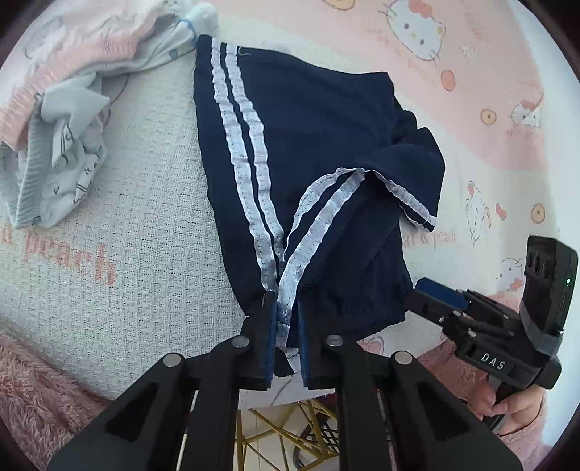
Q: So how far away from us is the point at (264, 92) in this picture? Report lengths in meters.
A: 0.154 m or so.
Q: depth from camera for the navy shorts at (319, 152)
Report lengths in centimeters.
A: The camera is 16.7 cm from the navy shorts at (319, 152).
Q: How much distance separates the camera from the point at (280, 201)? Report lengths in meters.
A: Looks like 0.150 m.
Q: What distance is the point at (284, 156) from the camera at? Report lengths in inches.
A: I'd estimate 6.2 in.
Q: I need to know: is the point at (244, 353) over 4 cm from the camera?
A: yes
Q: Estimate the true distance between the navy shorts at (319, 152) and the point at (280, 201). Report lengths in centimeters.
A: Around 5.6 cm.
